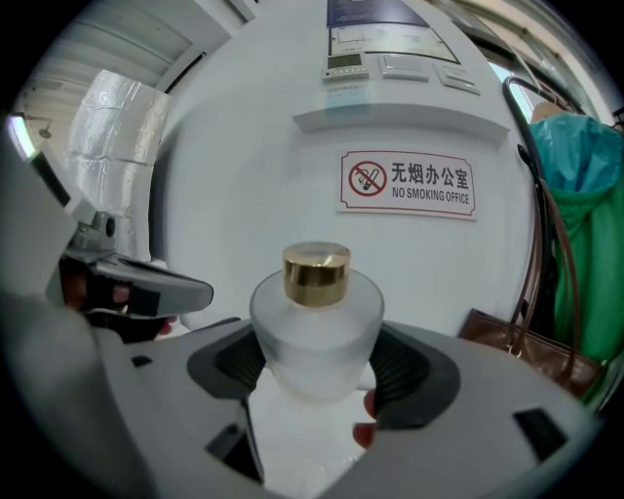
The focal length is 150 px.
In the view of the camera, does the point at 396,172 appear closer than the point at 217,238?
Yes

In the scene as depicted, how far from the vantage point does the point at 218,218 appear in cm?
32.8

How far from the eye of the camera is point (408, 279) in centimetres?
22.0

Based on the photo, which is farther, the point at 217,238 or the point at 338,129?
the point at 217,238

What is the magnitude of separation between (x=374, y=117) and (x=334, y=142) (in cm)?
8.8

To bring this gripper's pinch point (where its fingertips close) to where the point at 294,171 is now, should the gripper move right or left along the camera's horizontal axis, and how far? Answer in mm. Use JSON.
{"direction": "left", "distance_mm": 33}

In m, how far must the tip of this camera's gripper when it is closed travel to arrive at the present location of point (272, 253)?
0.204

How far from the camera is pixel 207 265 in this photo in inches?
13.75

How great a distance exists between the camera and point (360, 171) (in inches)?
9.19

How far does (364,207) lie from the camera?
0.235m

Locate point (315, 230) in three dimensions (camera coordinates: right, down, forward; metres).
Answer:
(0.000, -0.032, 0.262)

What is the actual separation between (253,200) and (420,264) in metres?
0.344

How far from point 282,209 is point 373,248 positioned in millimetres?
184

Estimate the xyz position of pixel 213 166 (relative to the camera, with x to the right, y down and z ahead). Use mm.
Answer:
(-284, -229, 329)

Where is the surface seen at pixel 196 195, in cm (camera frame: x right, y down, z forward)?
(-35.1, -15.7, 35.2)

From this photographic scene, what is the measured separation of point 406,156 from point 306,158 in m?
0.183

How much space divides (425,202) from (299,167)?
23.5 cm

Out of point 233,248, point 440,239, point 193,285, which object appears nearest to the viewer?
point 193,285

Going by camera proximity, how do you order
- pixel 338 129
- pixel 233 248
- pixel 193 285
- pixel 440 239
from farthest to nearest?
pixel 233 248
pixel 338 129
pixel 440 239
pixel 193 285

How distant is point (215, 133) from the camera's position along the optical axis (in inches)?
12.76

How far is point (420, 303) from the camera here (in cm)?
21.4

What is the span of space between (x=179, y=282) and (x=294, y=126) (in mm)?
343

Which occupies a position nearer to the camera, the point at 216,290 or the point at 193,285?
the point at 193,285

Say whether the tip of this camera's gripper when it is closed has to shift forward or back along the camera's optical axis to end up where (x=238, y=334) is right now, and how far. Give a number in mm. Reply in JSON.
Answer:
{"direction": "back", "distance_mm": 50}

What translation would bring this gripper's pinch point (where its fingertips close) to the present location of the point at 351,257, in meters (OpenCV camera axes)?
(0.068, -0.037, 0.139)

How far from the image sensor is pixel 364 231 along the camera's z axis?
238 mm

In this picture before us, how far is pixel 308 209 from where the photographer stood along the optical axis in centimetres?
26.4
